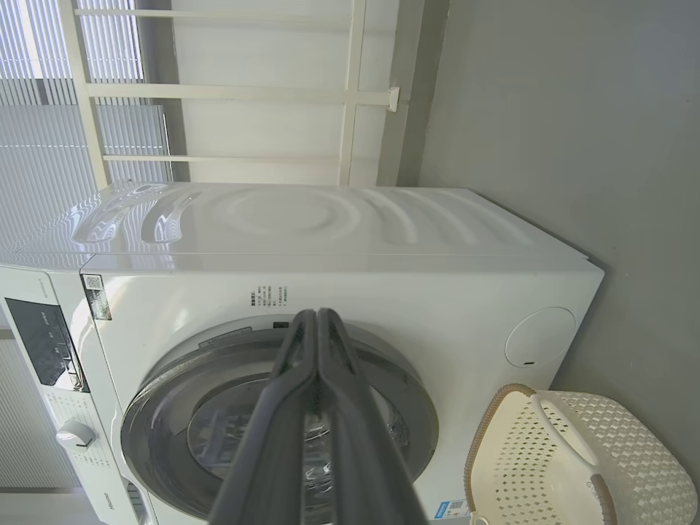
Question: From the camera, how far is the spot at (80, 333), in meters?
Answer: around 0.356 m

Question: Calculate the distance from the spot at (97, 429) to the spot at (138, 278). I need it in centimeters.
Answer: around 23.2 cm

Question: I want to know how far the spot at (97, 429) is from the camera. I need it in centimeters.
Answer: around 41.7 cm

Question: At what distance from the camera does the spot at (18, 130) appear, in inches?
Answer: around 37.0 in

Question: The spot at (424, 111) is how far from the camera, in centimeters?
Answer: around 103.4 cm

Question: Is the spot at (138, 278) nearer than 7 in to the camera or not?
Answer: no

